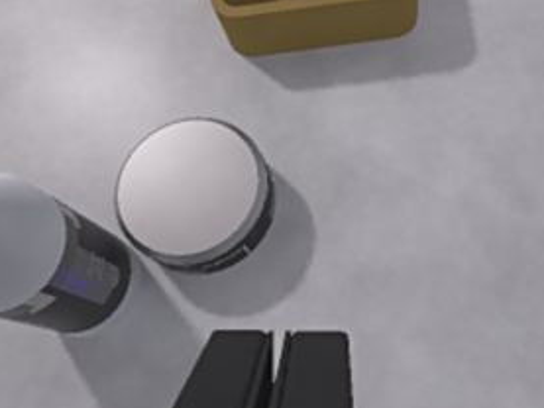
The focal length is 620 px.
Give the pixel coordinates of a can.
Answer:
(195,197)

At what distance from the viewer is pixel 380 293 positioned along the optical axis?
33.3 centimetres

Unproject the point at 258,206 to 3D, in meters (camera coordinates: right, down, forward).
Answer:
(-0.006, 0.001, 0.328)

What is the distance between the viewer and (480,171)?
13.50 inches

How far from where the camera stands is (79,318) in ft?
1.06

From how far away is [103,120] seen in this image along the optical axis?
1.322ft

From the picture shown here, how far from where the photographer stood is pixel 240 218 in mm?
325

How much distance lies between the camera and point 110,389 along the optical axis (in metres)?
0.35

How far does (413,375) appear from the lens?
1.040 feet

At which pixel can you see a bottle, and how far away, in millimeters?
(4, 250), 257 millimeters

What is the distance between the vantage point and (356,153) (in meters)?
0.36
